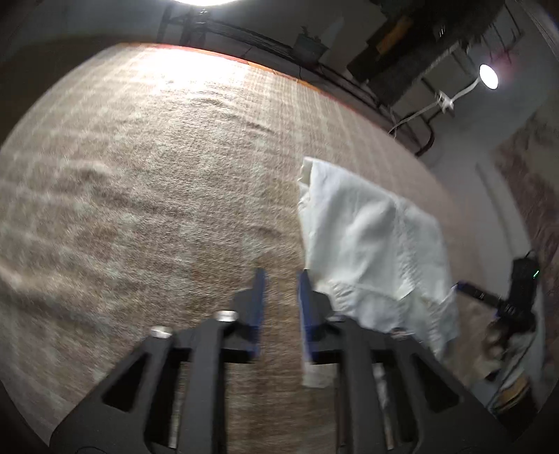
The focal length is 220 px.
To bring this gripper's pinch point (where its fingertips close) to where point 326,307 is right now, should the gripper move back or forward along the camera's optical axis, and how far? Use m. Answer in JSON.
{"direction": "back", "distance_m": 0.045}

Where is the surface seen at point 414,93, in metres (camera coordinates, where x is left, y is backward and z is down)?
(-1.027, -1.168, -0.978)

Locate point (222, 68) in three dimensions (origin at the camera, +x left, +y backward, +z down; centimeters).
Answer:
(9.7, -28.7, -25.9)

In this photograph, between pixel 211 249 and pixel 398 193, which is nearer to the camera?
pixel 211 249

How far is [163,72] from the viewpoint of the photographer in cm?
22.8

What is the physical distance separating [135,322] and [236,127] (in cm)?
21.6

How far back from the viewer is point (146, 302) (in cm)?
11.7

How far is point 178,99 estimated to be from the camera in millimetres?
212

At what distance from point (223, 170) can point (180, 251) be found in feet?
0.28

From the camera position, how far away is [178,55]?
0.27 m

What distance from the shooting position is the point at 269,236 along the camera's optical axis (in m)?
0.18

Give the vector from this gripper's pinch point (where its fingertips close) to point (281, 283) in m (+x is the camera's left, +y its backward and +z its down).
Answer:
(-0.002, -0.035, 0.014)

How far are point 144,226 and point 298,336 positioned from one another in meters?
0.14

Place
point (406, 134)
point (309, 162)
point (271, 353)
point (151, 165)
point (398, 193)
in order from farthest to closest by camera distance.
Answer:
point (406, 134) > point (398, 193) > point (309, 162) > point (151, 165) > point (271, 353)

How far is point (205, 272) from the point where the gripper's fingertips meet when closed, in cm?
5.4

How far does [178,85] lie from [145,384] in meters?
0.31

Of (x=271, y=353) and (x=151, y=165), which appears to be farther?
(x=151, y=165)

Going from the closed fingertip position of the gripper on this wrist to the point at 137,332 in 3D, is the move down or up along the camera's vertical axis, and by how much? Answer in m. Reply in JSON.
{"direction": "down", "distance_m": 0.037}

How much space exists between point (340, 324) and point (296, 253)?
11.1cm

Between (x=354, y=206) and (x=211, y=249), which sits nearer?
(x=211, y=249)

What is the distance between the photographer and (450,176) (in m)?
1.14

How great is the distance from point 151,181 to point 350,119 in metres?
0.39

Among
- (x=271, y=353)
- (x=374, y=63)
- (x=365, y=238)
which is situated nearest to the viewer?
(x=271, y=353)

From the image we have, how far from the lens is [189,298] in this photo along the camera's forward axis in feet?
0.43

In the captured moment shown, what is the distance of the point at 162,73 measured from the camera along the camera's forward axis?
226 millimetres

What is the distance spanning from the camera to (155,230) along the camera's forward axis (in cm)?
14.2

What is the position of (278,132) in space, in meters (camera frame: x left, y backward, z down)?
(0.001, -0.254, -0.112)
